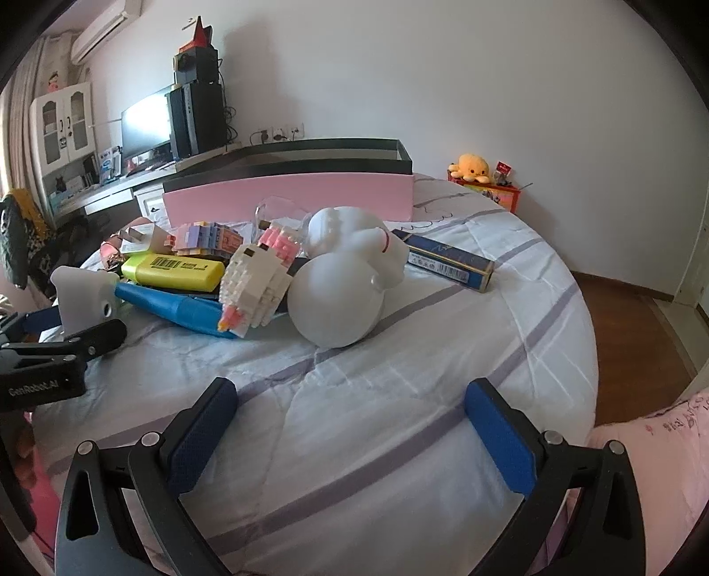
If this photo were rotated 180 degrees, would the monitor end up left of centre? no
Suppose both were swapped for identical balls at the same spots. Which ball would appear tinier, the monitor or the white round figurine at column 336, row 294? the monitor
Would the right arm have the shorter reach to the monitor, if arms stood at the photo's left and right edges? no
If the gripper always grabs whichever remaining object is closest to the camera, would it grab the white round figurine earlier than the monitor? yes
